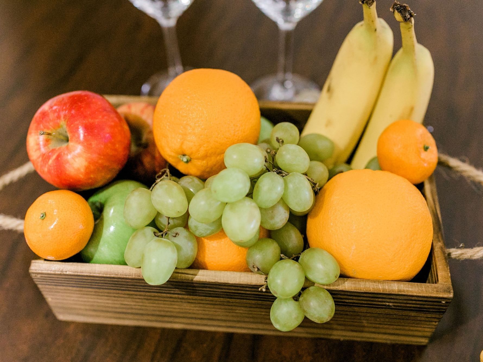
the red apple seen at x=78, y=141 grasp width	7.7 centimetres.
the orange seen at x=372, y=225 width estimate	8.0 centimetres.
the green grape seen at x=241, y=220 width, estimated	2.8 centimetres.
